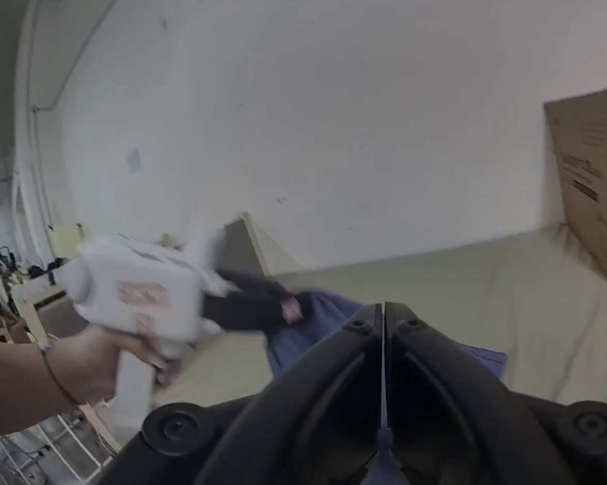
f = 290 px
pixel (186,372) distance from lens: 0.92 meters
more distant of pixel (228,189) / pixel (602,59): pixel (228,189)
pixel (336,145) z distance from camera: 1.24 meters
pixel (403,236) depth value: 1.23 meters
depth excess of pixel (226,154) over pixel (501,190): 0.64 meters
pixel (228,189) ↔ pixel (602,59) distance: 1.92 meters
